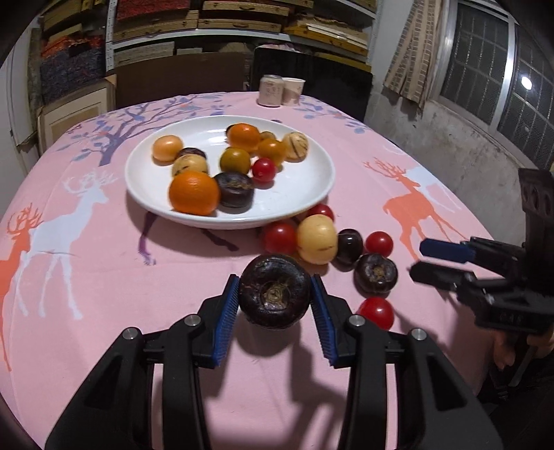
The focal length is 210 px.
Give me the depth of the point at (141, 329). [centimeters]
12.0 centimeters
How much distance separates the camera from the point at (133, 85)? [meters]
0.847 meters
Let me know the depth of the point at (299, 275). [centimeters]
11.2 centimeters
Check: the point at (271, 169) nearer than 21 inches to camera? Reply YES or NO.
YES
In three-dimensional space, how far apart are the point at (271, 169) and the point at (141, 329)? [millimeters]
201 millimeters
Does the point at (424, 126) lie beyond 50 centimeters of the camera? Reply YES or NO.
YES
